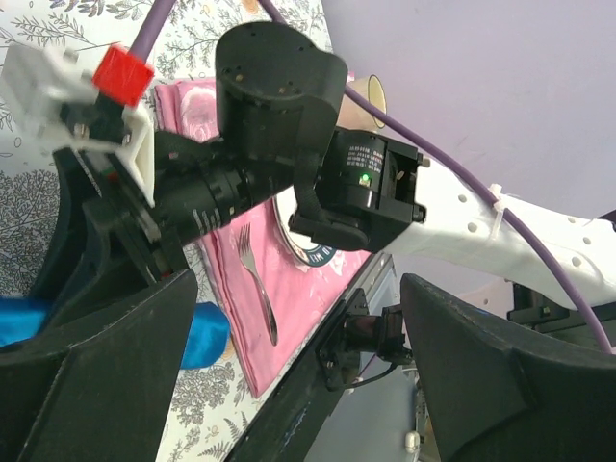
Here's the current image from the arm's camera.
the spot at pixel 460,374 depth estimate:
94 millimeters.
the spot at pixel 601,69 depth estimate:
579 millimeters.
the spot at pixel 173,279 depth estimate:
129 millimeters.
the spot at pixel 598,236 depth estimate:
283 millimeters.
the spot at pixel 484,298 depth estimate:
431 millimeters.
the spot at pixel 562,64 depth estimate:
598 millimeters.
